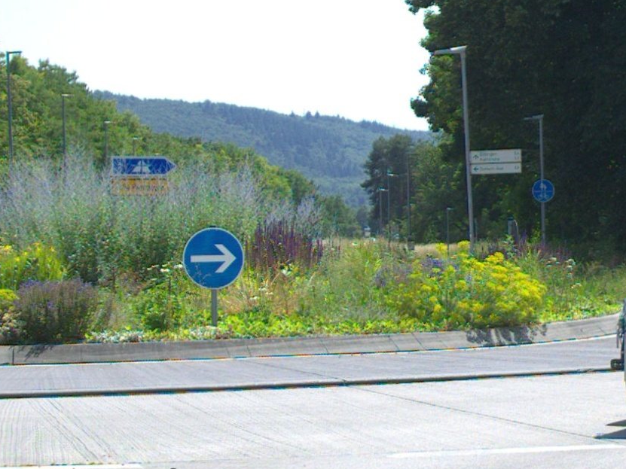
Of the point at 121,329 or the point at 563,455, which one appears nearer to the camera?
the point at 563,455

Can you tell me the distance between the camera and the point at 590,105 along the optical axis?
246 ft

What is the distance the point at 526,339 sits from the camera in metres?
25.5

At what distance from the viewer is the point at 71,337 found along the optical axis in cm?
2397

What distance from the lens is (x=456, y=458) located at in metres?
15.6

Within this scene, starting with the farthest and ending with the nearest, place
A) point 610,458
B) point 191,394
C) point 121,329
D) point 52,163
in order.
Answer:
point 52,163, point 121,329, point 191,394, point 610,458

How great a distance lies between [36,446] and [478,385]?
515 centimetres

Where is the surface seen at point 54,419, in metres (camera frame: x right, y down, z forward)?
(-1.84, 1.32, 18.58)

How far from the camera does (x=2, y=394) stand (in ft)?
66.7

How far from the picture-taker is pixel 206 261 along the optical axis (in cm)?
2527

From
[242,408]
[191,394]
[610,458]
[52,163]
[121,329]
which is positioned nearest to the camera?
[610,458]

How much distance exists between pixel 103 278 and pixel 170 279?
14.4 ft

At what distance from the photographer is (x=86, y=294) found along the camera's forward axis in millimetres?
24032

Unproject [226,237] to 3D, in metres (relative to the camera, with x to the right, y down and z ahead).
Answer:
(-0.85, 0.03, 25.26)

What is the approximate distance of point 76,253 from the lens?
26935 mm

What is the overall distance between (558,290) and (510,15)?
4496 cm

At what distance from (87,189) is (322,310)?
21.8ft

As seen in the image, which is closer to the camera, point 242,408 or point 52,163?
point 242,408

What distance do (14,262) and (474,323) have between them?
19.2 ft

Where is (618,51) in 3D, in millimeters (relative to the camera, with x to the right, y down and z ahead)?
(8597, -5119, 72297)

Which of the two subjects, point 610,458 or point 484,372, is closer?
point 610,458

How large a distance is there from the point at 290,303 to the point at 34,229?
6.12 m

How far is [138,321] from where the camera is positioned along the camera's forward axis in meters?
24.7
